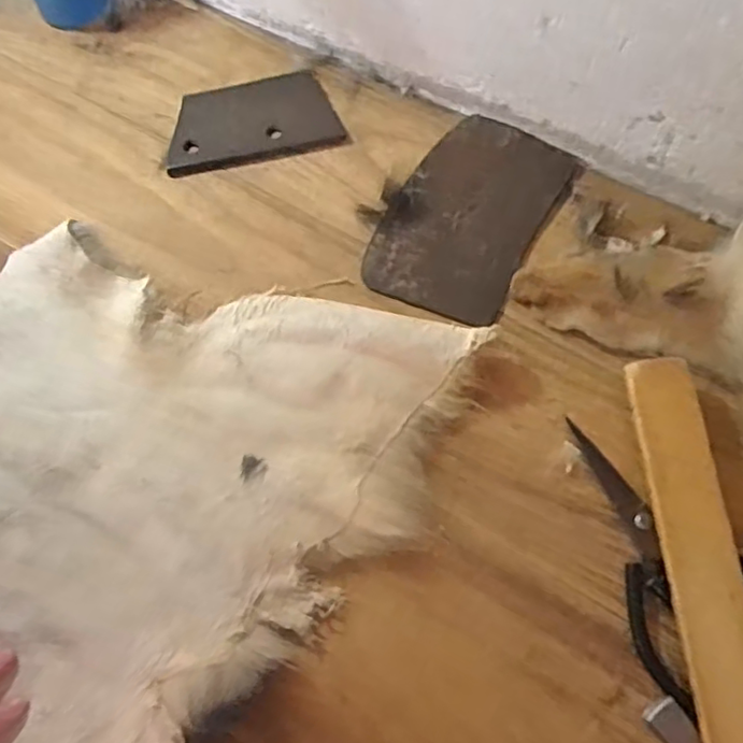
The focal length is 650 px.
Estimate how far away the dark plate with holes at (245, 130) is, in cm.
66.1
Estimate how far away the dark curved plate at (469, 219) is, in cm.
59.5
